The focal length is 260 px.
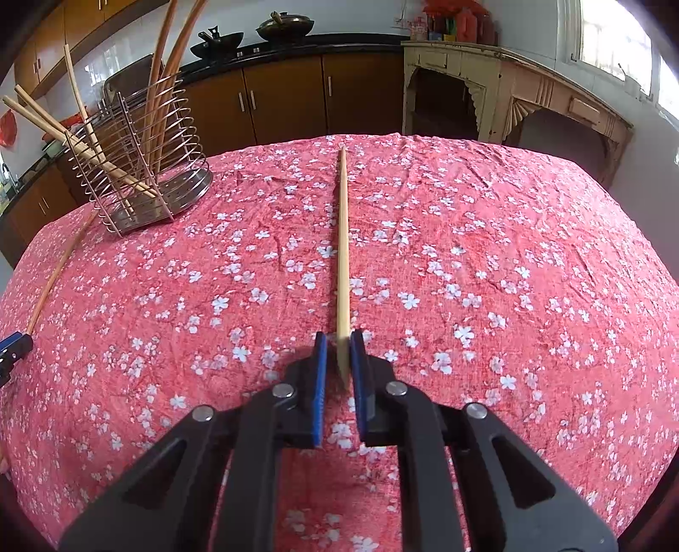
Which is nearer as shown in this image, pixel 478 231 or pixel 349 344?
pixel 349 344

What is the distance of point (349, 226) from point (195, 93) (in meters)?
1.320

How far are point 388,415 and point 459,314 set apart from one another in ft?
0.284

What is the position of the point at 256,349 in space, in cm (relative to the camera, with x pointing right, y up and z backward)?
(-4.3, -3.8, -12.8)

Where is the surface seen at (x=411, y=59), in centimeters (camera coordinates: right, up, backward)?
(31.6, 94.6, -80.4)

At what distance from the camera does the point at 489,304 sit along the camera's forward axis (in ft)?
0.457

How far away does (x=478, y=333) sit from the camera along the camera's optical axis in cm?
12.8

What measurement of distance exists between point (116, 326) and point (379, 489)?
0.635 ft

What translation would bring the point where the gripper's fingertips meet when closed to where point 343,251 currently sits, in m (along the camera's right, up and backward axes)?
(0.002, 0.053, -0.035)

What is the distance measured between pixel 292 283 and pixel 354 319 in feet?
0.144

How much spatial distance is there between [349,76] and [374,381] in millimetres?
1334

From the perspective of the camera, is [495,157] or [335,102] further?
[335,102]

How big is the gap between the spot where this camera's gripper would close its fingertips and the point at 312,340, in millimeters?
15

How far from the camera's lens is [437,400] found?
10.7 cm

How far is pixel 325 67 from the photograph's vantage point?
92.8cm

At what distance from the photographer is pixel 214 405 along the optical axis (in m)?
0.108

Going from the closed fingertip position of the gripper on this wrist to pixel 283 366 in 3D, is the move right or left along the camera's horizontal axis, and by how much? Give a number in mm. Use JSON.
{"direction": "left", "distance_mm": 28}

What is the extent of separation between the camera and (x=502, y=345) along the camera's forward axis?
0.122m

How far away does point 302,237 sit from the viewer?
18.4 cm

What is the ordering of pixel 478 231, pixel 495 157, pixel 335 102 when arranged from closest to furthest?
pixel 478 231
pixel 495 157
pixel 335 102

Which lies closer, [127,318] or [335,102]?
[127,318]

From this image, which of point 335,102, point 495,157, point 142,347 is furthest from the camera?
point 335,102

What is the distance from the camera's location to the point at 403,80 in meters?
0.995

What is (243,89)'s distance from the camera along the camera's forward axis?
0.950 metres

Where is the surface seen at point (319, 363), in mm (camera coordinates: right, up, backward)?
(-7, -32, -94)

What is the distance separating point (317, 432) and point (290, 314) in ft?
0.272

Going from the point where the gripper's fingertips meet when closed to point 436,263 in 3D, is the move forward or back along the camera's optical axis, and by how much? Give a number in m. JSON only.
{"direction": "forward", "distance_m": 0.032}
